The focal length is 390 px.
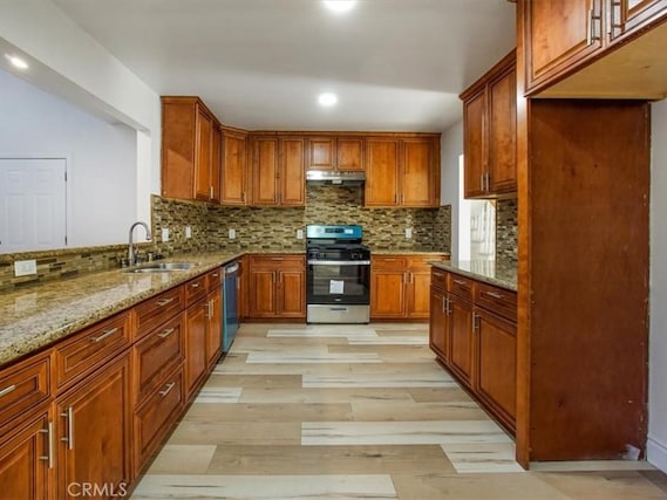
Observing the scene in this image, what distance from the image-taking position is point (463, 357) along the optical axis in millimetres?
2760

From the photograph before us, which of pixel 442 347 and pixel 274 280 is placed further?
pixel 274 280

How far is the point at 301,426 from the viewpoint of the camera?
225 cm

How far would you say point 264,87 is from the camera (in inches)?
127

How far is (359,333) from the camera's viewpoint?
14.1ft

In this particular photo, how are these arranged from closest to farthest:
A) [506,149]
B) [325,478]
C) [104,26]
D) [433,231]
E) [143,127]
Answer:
1. [325,478]
2. [104,26]
3. [506,149]
4. [143,127]
5. [433,231]

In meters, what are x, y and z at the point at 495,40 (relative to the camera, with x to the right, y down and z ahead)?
(1.00, -1.30, 2.47)

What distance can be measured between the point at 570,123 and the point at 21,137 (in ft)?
15.6

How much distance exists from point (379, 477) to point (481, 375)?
1.02 meters

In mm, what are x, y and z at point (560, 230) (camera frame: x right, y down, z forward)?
(1091, -96, 1926)

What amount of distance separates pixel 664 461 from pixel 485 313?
3.31 ft

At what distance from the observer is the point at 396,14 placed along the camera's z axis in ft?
7.08

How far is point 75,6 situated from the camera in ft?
6.63

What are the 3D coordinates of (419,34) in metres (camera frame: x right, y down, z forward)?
(0.51, -1.30, 2.39)

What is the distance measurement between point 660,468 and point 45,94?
5464 mm

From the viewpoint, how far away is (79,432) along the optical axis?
119 centimetres

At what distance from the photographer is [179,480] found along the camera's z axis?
1.75 metres

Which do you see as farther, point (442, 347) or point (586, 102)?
point (442, 347)

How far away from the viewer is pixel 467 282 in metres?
2.65

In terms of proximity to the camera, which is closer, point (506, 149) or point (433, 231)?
point (506, 149)

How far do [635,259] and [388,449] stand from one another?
1.53m

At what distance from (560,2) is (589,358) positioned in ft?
5.22

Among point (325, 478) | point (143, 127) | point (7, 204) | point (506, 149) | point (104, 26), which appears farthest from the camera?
point (7, 204)
